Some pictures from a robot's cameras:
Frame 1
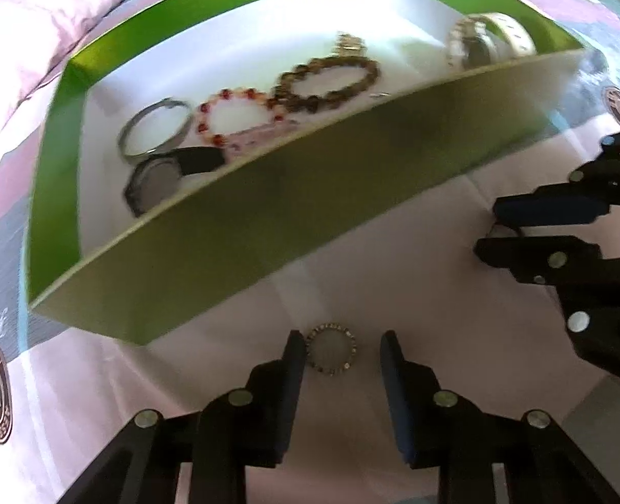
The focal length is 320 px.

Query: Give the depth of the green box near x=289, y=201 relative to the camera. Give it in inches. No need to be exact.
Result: 4 inches
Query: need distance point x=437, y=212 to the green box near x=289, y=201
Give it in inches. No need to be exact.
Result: 3 inches
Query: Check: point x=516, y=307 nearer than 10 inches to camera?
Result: yes
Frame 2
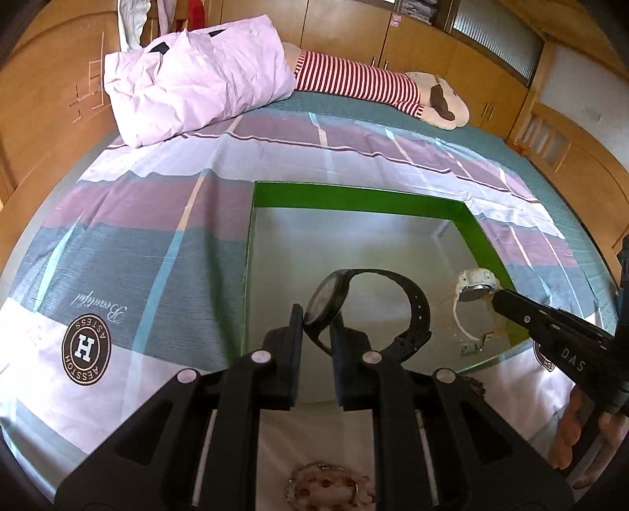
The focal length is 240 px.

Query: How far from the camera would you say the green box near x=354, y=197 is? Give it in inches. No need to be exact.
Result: 10 inches
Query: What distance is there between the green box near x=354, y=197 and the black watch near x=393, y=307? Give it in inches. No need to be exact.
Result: 5 inches
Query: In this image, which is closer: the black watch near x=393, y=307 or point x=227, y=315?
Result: point x=227, y=315
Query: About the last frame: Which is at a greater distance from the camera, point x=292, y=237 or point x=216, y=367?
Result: point x=292, y=237
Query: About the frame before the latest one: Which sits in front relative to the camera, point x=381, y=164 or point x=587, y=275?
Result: point x=587, y=275
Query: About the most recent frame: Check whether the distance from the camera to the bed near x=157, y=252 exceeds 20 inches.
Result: no
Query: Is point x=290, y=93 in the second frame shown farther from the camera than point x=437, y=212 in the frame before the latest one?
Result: yes
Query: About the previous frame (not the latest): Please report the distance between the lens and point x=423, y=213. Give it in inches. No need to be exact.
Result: 6 inches
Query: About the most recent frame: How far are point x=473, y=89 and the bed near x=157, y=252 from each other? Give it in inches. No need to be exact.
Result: 61 inches
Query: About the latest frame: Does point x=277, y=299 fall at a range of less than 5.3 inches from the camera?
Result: no
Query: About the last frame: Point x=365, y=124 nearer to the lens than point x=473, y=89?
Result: yes
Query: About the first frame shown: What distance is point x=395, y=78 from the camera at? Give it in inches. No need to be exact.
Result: 7 inches
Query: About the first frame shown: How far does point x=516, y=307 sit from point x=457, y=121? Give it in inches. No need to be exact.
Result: 3 inches
